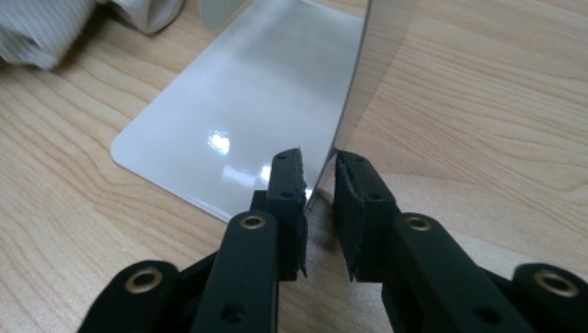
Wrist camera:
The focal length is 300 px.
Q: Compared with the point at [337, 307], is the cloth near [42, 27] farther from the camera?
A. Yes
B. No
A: A. Yes
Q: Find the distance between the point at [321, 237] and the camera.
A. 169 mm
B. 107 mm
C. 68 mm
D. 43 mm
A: B. 107 mm
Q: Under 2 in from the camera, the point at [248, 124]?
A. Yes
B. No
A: B. No
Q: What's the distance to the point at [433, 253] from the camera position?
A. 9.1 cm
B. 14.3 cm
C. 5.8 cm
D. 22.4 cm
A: C. 5.8 cm
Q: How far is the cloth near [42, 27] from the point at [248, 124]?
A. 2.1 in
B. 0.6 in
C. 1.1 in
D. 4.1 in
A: D. 4.1 in
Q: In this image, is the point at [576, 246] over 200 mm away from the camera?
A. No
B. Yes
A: A. No
